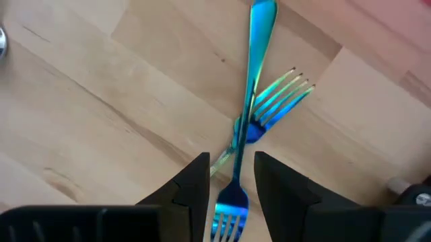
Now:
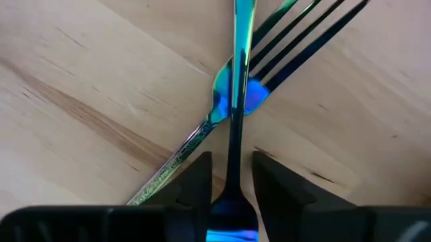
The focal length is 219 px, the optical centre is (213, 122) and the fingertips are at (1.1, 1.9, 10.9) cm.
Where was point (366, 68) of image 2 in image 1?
[328, 121]
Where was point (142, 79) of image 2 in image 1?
[196, 125]
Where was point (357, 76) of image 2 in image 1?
[323, 125]
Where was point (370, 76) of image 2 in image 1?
[331, 125]
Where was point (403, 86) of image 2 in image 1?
[352, 133]
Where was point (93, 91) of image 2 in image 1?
[168, 131]
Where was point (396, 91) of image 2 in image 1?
[349, 135]
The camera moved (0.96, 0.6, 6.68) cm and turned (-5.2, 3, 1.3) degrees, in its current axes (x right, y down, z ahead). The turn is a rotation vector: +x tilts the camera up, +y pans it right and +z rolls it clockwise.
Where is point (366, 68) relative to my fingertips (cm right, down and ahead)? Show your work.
Match in image 1: (328, 121)
Lens distortion: small
Without the rotation = (328, 121) rotated by (5.2, -3, -1.3) degrees = (314, 99)
Disparity in x = 314 - 366 = -52 px
Pixels from centre = 314 - 213 = 101 px
Depth = (focal length * move right - pixels from centre * move ahead) / disparity = (219 * 0.96 - 101 * 6.68) / (-52) = (210.24 - 674.68) / (-52) = -464.44 / (-52) = 8.9 cm
Right of the camera = (x - centre x) * depth / focal length = (366 - 213) * 8.9 / 219 = 6.2 cm
Down from the camera = (y - centre y) * depth / focal length = (68 - 122) * 8.9 / 219 = -2.2 cm
From the fingertips = (right, down, depth) - fingertips = (6.2, -2.2, 8.9) - (1.1, 1.9, 10.9) = (5.1, -4.1, -2.0) cm
Is that point where the fingertips would close? no
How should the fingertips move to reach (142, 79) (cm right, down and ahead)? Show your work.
Match in image 1: (196, 125)
Lens distortion: small
Without the rotation = (196, 125) rotated by (5.2, -3, -1.3) degrees = (184, 106)
Disparity in x = 184 - 142 = 42 px
Pixels from centre = 184 - 213 = -29 px
Depth = (focal length * move right - pixels from centre * move ahead) / disparity = (219 * 0.96 - (-29) * 6.68) / 42 = (210.24 - (-193.72)) / 42 = 403.96 / 42 = 9.6 cm
Right of the camera = (x - centre x) * depth / focal length = (142 - 213) * 9.6 / 219 = -3.1 cm
Down from the camera = (y - centre y) * depth / focal length = (79 - 122) * 9.6 / 219 = -1.9 cm
From the fingertips = (right, down, depth) - fingertips = (-3.1, -1.9, 9.6) - (1.1, 1.9, 10.9) = (-4.2, -3.8, -1.3) cm
Is that point where the fingertips would close? no
